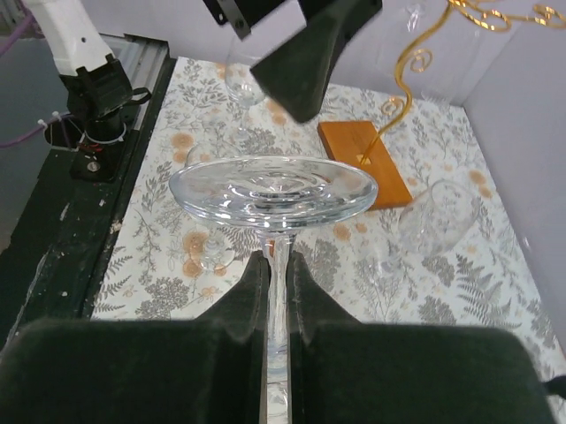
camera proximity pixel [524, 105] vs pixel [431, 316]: pixel [431, 316]
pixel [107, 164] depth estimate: 570 mm
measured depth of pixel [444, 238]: 614 mm
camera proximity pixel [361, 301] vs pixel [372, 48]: pixel [361, 301]
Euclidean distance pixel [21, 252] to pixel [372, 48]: 772 mm
